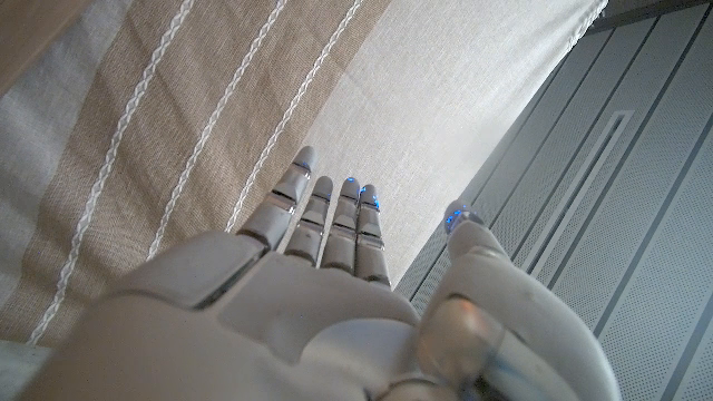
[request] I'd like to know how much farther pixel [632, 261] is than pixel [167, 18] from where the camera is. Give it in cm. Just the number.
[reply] 60.1
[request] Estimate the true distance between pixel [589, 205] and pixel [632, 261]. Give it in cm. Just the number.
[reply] 28.5
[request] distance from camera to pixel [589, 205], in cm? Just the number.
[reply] 119.3
